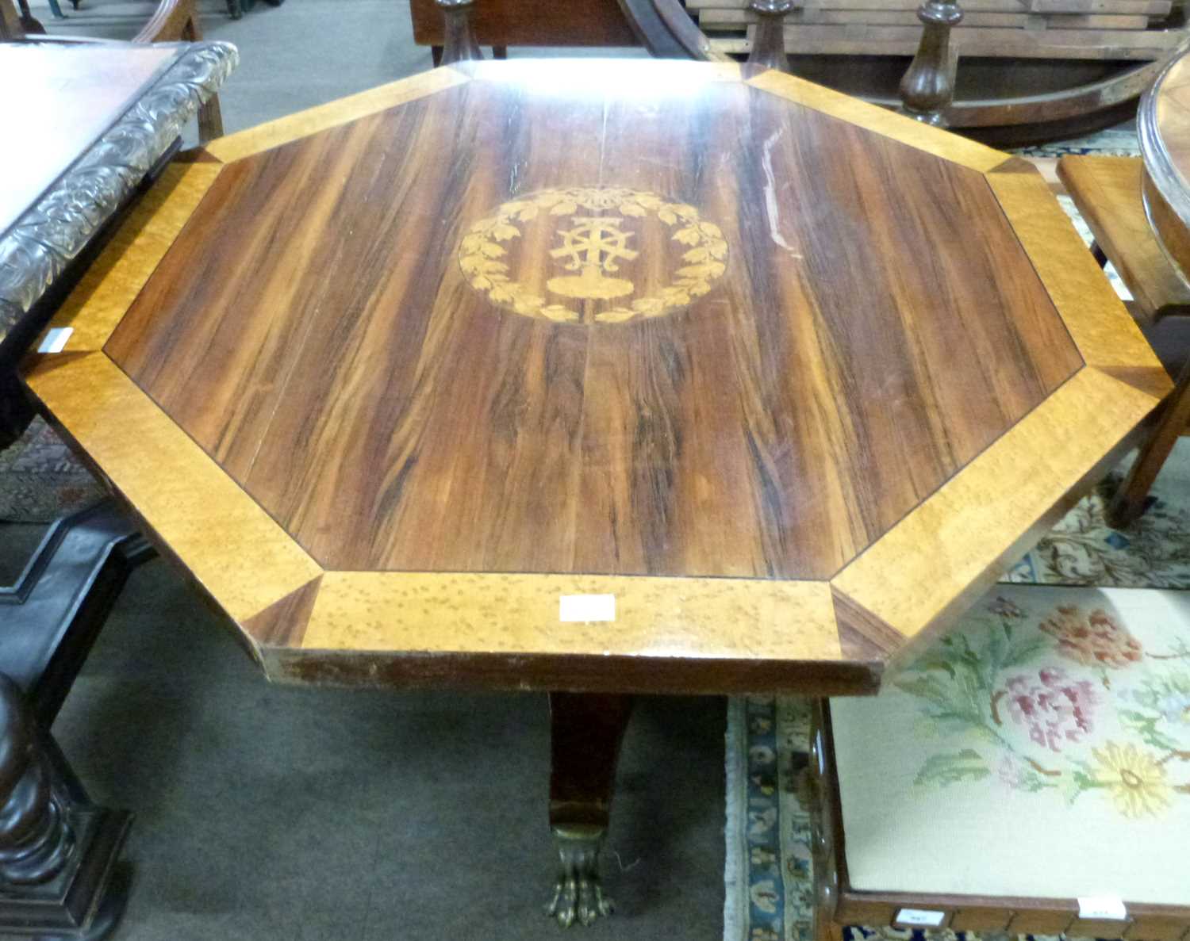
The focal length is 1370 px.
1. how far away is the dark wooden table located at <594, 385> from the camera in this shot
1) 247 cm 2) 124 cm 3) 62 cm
2)
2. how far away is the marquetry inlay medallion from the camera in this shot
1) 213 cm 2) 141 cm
2)
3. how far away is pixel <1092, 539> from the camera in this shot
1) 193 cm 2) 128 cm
1)
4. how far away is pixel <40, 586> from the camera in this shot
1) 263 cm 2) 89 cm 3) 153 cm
3)
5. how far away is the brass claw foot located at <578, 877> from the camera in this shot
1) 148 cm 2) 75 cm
1)
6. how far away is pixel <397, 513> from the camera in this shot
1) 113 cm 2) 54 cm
1)
